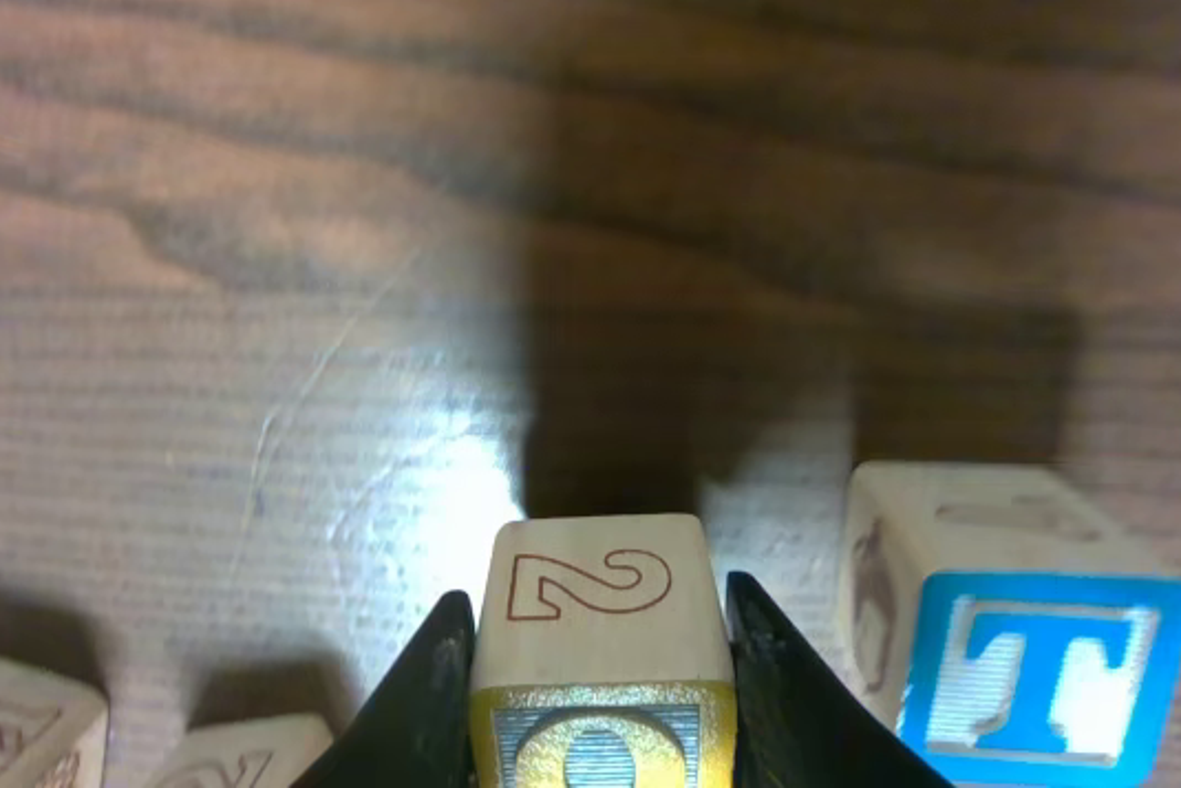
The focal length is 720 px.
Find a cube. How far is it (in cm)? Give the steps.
Position in the image: (603, 669)
Edges: (475, 651), (729, 651)
Apparent size = 729 - 475 = 254 px
Physical size ≈ 2.9 cm
Depth = focal length · physical size / apparent size = 720 · 2.9 / 254 = 8.2 cm
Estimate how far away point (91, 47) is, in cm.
10.1
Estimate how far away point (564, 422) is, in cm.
11.1
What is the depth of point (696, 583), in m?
0.09
